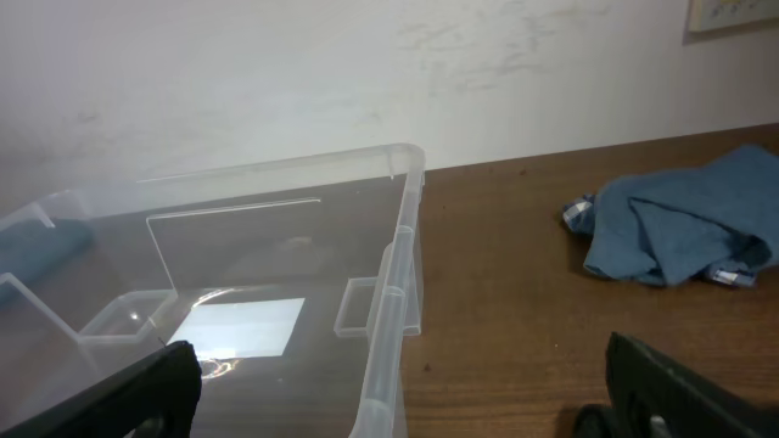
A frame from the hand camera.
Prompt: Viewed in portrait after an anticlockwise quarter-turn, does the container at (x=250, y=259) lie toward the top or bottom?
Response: bottom

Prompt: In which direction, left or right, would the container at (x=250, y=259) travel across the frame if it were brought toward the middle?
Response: right

